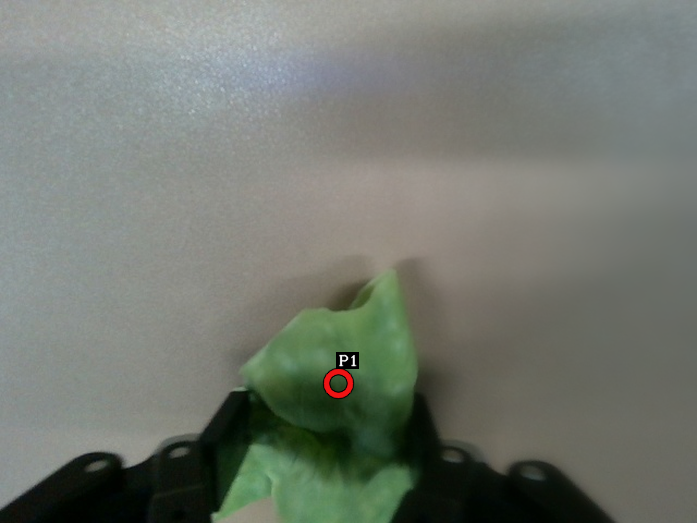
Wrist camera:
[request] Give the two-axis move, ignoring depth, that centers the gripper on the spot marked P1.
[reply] That's 6 millimeters right and 31 millimeters up.
